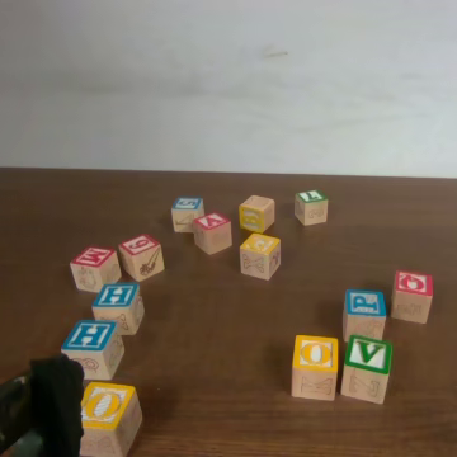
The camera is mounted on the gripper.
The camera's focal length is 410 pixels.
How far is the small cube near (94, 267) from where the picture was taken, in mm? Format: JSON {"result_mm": 362}
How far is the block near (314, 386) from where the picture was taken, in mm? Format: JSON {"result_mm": 277}
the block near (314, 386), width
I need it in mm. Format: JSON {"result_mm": 28}
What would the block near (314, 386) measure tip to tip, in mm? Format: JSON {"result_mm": 41}
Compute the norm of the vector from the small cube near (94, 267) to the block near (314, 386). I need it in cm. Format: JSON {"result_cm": 21.8}
